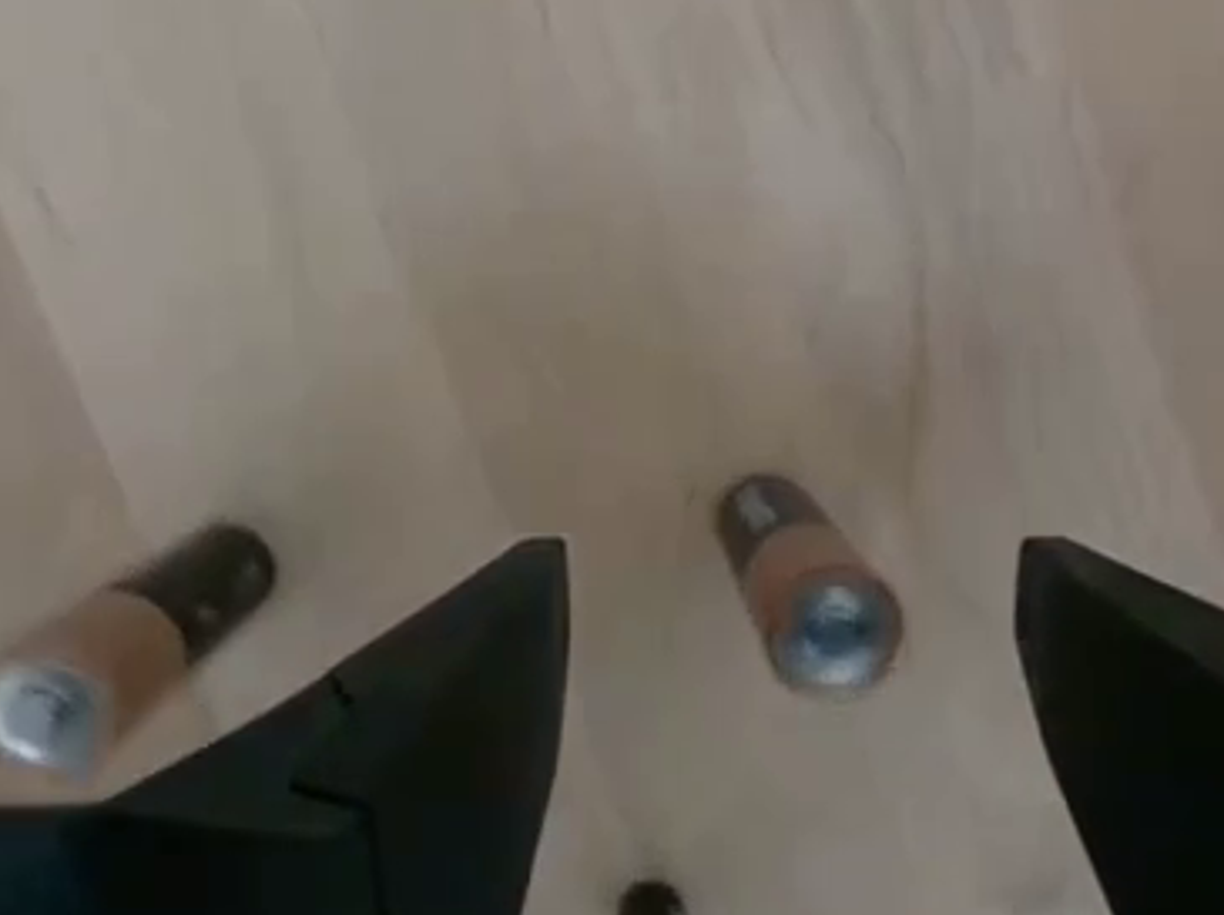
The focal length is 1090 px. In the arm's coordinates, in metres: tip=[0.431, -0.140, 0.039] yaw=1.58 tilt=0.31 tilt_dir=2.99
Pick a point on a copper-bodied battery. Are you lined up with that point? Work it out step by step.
Copper-bodied battery: at (98, 665)
Going straight down, the gripper lands at: (806, 575)
Offset right in the image: about -0.067 m
Offset up in the image: about -0.006 m
Image right, in the arm's axes = (cos(yaw), sin(yaw)) = (cos(1.58), sin(1.58)) = (-0.009, 1.000)
Image up, in the arm's axes = (-sin(yaw), cos(yaw)) = (-1.000, -0.009)
Move = offset right * image right + offset up * image up = -0.067 * (-0.009, 1.000) + (-0.006) * (-1.000, -0.009) = (0.007, -0.067) m
Goal = tip + move = (0.431, -0.140) + (0.007, -0.067) = (0.438, -0.207) m
Distance to move = sqrt(0.007^2 + (-0.067)^2) = 0.067 m
Lined up (within 0.02 m)? 0.067 >= 0.02, so no
